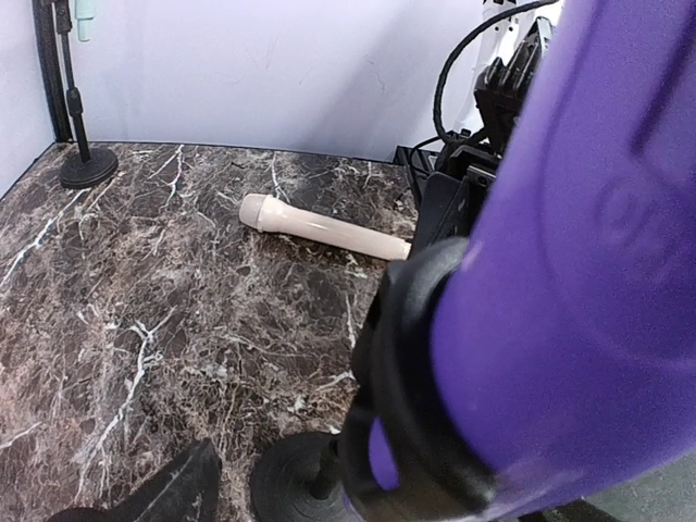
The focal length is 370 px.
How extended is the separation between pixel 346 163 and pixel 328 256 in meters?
0.234

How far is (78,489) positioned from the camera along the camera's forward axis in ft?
0.745

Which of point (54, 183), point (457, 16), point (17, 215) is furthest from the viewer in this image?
point (457, 16)

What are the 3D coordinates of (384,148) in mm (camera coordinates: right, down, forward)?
(92, -230, 726)

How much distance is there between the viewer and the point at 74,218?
44.7 cm

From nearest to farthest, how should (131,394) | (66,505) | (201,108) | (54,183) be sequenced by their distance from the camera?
(66,505), (131,394), (54,183), (201,108)

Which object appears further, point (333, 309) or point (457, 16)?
point (457, 16)

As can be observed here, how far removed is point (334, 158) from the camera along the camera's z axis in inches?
25.49

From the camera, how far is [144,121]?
2.150 ft

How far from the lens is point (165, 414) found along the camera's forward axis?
298 mm

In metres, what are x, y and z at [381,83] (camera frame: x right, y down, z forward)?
(0.077, -0.327, 0.626)

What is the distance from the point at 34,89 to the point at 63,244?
1.275 feet

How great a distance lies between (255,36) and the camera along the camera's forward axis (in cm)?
55.4

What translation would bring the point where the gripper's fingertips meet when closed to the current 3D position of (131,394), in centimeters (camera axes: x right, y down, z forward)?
(-20.1, 7.1, 21.1)

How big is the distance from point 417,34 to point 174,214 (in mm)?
495

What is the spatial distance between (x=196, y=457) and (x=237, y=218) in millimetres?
445

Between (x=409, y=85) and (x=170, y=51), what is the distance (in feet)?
1.463

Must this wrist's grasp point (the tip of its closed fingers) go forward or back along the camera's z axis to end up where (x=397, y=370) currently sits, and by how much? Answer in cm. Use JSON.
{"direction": "back", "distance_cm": 2.1}

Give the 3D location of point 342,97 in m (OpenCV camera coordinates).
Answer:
(0.006, -0.306, 0.645)

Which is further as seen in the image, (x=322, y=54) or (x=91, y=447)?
(x=322, y=54)

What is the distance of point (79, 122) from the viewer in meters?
0.461

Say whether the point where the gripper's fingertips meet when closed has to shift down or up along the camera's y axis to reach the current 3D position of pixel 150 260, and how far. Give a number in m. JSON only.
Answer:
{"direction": "up", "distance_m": 0.057}

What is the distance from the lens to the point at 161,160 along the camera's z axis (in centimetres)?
57.0

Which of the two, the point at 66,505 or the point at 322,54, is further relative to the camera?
the point at 322,54

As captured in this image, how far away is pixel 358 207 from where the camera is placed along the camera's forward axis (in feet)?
1.824

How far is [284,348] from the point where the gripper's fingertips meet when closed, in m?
0.286

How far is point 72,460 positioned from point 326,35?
0.684 metres
